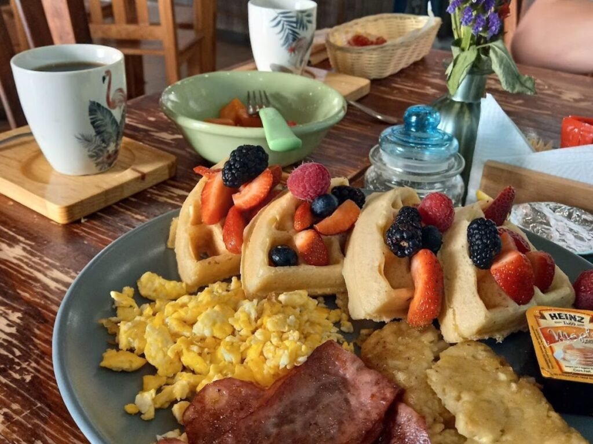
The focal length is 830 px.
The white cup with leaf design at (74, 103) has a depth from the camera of 0.62 metres.
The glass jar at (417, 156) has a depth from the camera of 0.64 metres.
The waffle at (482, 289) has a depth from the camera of 0.54 metres.
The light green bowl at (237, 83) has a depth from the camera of 0.76 metres.
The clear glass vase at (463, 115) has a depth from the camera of 0.68 metres.
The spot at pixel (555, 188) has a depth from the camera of 0.65 metres.
